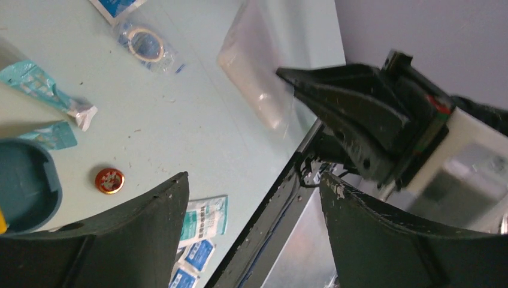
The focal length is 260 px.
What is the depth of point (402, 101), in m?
0.17
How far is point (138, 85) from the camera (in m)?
0.27
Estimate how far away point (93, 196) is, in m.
0.25
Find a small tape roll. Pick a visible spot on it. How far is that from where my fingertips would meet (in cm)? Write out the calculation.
Where the fingertips would meet: at (253, 177), depth ≈ 14.9 cm
Small tape roll: at (138, 30), depth ≈ 26.4 cm
Forward = object depth - fingertip depth = 26.4 - 14.9 = 11.5 cm
Right of the fingertips ≈ -11.9 cm
Down from the fingertips ≈ -13.6 cm
Total distance = √(forward² + right² + down²) = √(11.5² + (-11.9)² + (-13.6)²) = 21.4 cm
